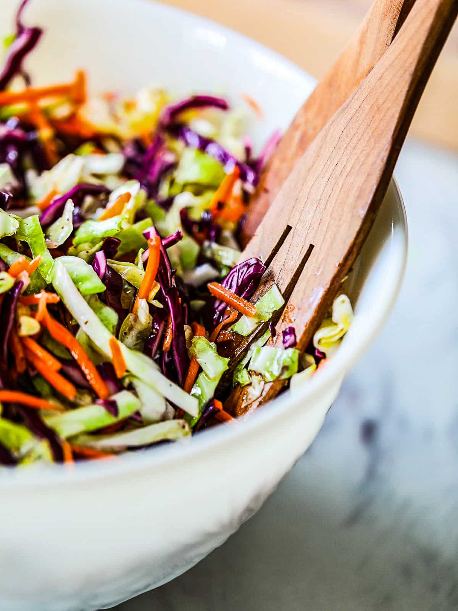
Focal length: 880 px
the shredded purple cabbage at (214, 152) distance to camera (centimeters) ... 51
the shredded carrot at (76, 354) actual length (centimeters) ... 5
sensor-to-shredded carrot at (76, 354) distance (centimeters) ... 36
